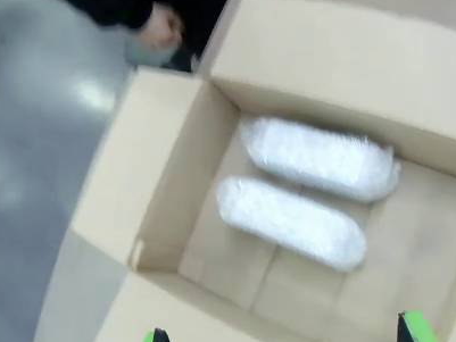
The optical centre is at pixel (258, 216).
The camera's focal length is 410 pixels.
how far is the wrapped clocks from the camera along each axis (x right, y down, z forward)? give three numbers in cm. 3.4, 0.8, 43.9
